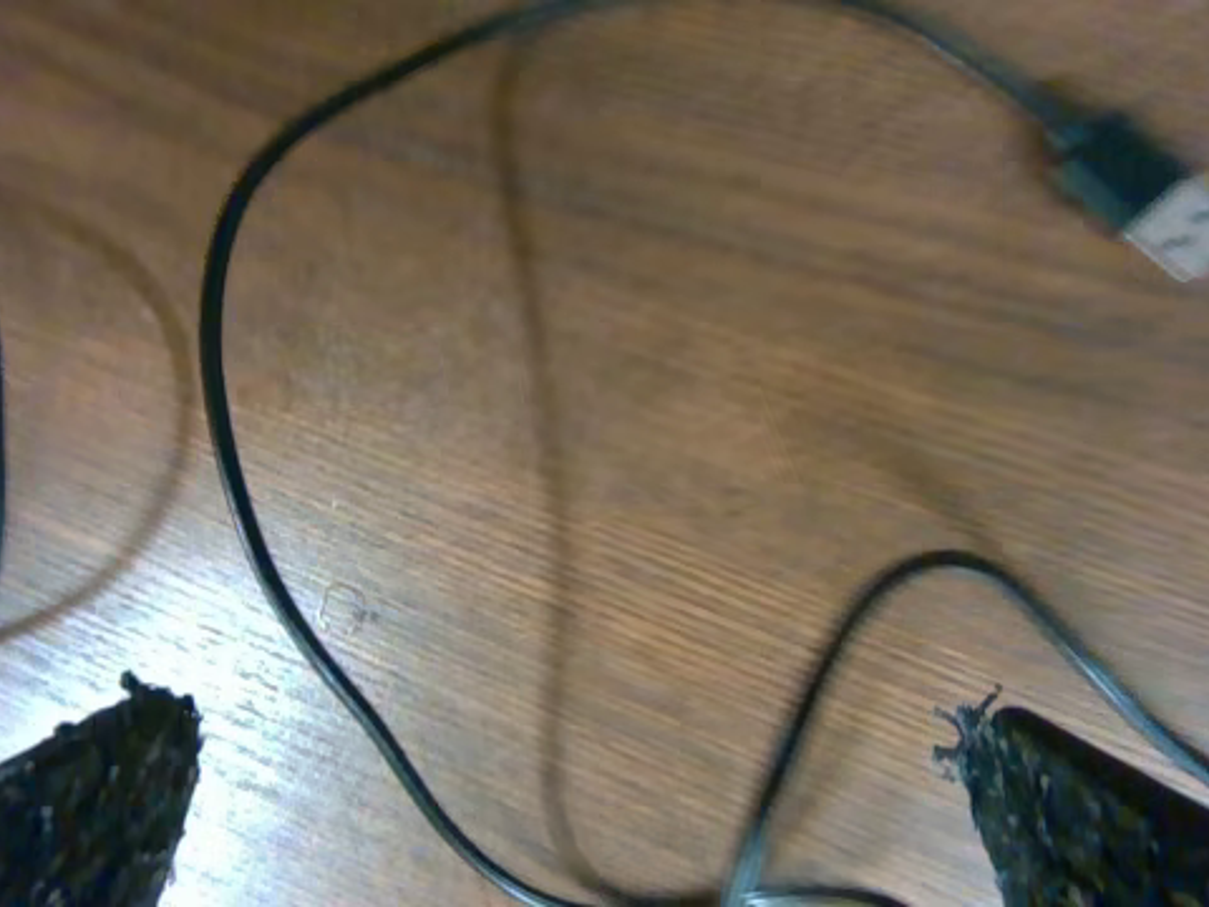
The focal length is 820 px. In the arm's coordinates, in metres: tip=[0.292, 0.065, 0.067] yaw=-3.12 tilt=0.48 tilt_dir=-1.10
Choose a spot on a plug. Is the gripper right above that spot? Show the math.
Plug: at (1180, 215)
Where the gripper would land: (677, 609)
Offset right in the picture: about 0.091 m
Offset up in the picture: about 0.076 m
Picture right, in the arm's axes = (cos(yaw), sin(yaw)) = (cos(-3.12), sin(-3.12)) = (-1.000, -0.022)
Picture up, in the arm's axes = (-sin(yaw), cos(yaw)) = (0.022, -1.000)
Move = offset right * picture right + offset up * picture up = 0.091 * (-1.000, -0.022) + 0.076 * (0.022, -1.000) = (-0.089, -0.078) m
Goal = tip + move = (0.292, 0.065) + (-0.089, -0.078) = (0.203, -0.013) m
Distance to move = sqrt((-0.089)^2 + (-0.078)^2) = 0.118 m
Lined up (within 0.02 m)? 0.118 >= 0.02, so no
